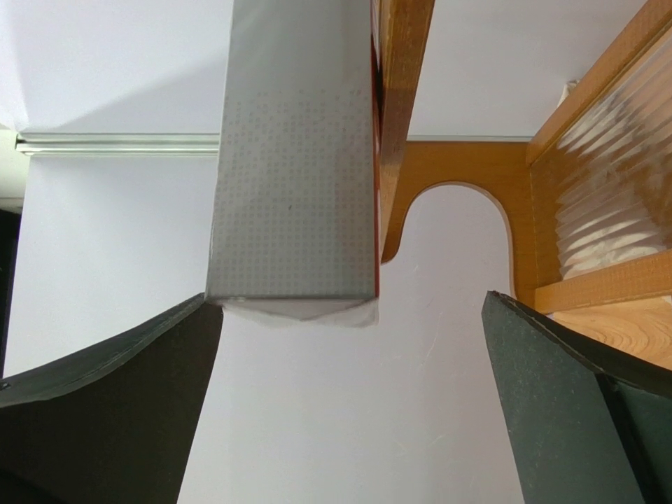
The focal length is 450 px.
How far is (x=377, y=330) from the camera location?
2.549 ft

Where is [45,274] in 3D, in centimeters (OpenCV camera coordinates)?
(-51.4, 3.9, 81.3)

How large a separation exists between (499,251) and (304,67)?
27.91 inches

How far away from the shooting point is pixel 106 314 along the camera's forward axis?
0.800 metres

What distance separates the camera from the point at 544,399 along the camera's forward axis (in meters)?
0.099

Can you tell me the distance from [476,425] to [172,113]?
0.705m

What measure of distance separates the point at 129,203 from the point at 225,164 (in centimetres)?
77.0

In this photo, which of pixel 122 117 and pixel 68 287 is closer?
pixel 122 117

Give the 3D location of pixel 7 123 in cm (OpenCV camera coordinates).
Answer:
(-54.7, -21.4, 76.4)

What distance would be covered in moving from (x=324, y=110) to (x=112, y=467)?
9.8 centimetres

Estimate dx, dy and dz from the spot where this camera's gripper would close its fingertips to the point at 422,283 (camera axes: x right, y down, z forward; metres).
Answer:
(0.146, 0.039, 0.630)

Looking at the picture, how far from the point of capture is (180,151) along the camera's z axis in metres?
0.805

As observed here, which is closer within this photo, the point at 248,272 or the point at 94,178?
the point at 248,272

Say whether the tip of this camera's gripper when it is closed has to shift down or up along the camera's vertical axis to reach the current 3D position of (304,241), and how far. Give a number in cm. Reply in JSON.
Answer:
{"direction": "up", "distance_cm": 1.9}

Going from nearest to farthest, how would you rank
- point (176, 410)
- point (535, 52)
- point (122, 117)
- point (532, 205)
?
1. point (176, 410)
2. point (532, 205)
3. point (535, 52)
4. point (122, 117)

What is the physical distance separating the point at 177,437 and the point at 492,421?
2.419 feet

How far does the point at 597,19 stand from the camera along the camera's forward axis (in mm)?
459

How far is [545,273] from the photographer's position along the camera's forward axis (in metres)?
0.356

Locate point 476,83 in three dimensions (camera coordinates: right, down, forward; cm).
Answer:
(19.0, -22.7, 60.0)

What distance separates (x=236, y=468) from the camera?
767 mm

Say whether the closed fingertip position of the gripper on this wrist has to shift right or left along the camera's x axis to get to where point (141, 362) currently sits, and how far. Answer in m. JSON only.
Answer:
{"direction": "left", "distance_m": 0.046}

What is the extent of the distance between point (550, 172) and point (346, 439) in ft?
1.905

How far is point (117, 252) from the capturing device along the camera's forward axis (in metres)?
0.810

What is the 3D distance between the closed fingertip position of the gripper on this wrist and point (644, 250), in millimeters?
180

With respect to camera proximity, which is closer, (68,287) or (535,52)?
(535,52)

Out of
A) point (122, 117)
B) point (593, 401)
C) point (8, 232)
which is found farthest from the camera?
point (8, 232)

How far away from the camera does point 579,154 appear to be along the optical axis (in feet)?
0.990
